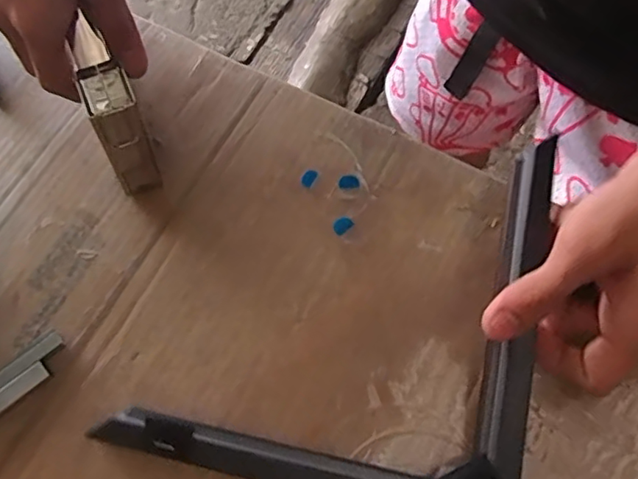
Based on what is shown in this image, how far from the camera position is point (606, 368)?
0.872 ft

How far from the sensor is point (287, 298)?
0.305 meters

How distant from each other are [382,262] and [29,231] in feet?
0.680

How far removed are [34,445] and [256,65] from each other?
120.7cm

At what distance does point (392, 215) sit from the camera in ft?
1.074

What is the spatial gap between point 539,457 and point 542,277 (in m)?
0.093

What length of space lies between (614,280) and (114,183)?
0.868ft

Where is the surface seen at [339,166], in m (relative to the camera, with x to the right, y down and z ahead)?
(0.012, -0.044, 0.336)

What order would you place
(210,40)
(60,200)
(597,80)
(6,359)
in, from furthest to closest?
(210,40)
(597,80)
(60,200)
(6,359)

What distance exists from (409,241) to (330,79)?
1068mm

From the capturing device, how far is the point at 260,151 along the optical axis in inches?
13.35

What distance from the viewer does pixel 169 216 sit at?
318mm

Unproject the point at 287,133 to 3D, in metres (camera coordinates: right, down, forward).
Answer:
(-0.021, -0.067, 0.344)

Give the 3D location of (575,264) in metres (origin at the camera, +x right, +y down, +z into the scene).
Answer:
(0.110, 0.011, 0.251)

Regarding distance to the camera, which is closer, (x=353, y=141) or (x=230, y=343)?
(x=230, y=343)

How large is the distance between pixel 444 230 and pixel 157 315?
0.563 ft

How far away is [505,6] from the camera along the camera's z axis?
457mm

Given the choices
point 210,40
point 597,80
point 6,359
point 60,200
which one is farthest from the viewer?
point 210,40

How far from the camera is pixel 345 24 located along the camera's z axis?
1.370 m

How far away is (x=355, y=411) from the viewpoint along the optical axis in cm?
28.2

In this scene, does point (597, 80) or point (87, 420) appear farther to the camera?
point (597, 80)

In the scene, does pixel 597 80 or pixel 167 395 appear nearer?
pixel 167 395

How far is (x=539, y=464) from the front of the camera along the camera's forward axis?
28.0 centimetres
